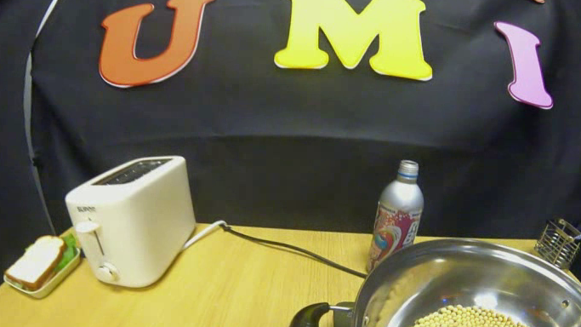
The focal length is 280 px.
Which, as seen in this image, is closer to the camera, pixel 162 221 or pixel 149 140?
pixel 162 221

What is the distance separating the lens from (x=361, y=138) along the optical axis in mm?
608

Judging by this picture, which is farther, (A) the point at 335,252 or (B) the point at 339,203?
(B) the point at 339,203

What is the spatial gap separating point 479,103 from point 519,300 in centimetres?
58.1

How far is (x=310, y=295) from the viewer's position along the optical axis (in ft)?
0.990

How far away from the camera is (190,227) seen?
445 millimetres

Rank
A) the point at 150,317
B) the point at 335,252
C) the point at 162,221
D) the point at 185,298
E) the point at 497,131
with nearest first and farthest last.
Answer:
the point at 150,317, the point at 185,298, the point at 162,221, the point at 335,252, the point at 497,131

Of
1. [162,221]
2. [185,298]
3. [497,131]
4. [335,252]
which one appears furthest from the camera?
[497,131]

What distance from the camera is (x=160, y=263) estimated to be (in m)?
0.317

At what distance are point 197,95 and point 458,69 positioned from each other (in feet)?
2.084

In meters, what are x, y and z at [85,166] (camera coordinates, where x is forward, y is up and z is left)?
(0.586, 0.032, 0.549)

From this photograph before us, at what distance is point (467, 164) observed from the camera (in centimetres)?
60.6

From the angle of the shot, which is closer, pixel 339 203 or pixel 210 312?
pixel 210 312

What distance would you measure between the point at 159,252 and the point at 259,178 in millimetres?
337

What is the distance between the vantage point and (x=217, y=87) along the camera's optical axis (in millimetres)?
606

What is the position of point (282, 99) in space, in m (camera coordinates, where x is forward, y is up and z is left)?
(0.611, 0.169, 0.019)

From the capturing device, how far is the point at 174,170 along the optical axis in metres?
0.397

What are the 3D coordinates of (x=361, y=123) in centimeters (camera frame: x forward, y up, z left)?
(60.9, 11.1, -16.1)

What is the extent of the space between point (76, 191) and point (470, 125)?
815 millimetres

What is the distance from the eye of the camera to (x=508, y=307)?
0.185 metres

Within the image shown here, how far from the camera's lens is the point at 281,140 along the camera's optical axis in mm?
612

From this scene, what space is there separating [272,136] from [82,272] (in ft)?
1.603

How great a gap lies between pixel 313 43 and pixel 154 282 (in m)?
0.608
